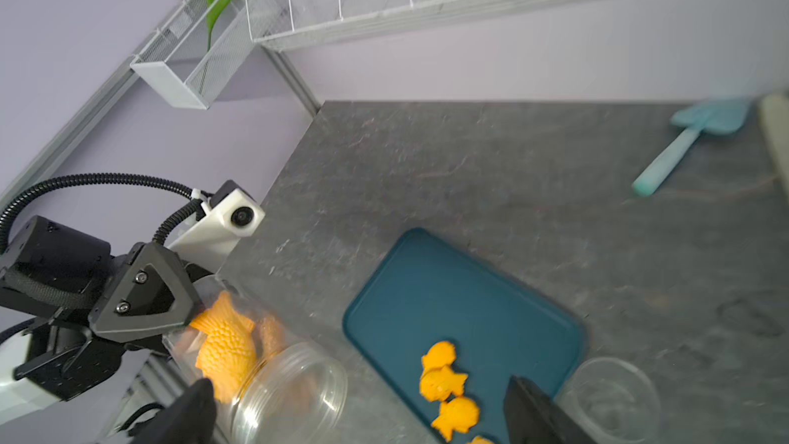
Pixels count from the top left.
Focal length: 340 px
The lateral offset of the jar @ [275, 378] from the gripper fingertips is 1.8 in left.
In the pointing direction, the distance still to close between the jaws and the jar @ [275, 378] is 2.3 in.
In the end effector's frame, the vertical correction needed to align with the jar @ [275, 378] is 2.6 in down.
